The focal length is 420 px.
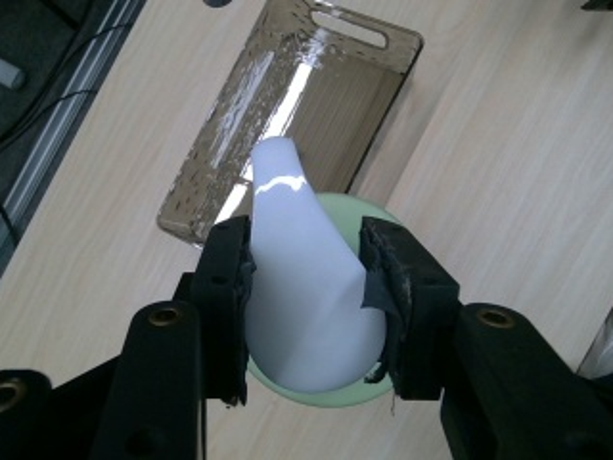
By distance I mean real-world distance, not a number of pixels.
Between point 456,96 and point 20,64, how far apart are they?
1395 mm

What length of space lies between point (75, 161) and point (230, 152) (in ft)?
0.67

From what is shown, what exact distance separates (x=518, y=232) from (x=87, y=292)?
0.47 meters

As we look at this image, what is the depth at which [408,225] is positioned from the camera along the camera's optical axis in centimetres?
43.3

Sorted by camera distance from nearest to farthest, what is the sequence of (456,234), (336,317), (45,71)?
(336,317)
(456,234)
(45,71)

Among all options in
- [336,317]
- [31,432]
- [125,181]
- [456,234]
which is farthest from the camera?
[125,181]

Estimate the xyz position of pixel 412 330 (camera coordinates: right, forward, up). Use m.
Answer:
(0.020, 0.080, -0.019)

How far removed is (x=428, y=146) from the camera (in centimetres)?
43.8

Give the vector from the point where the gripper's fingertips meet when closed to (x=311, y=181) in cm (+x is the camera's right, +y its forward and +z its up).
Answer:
(0.5, 33.7, 6.0)

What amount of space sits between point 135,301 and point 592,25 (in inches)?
21.91

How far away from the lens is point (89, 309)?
47.5 centimetres

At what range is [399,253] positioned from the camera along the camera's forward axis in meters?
0.09

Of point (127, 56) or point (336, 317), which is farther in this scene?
point (127, 56)

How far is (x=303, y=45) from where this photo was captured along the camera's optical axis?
0.47 metres

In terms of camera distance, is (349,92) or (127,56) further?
(127,56)

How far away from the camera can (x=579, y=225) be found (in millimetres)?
412

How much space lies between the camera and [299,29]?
0.45 meters

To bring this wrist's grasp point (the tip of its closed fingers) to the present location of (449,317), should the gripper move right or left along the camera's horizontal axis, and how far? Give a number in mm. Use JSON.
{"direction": "right", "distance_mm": 27}

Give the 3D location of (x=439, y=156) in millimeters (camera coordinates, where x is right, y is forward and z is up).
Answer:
(134, 435, 75)

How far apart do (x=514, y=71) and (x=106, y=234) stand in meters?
0.48

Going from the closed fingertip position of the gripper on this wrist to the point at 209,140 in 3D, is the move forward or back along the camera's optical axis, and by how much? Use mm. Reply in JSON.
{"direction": "forward", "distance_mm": 301}

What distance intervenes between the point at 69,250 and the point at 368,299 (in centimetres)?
49.7

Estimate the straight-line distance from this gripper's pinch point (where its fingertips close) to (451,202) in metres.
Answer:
0.35

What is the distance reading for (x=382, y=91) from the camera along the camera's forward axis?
44.9 cm

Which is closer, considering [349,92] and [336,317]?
[336,317]

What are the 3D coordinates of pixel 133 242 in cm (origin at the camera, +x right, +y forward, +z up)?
(-20.5, 47.5, -1.5)

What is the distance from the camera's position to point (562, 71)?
42.9 centimetres
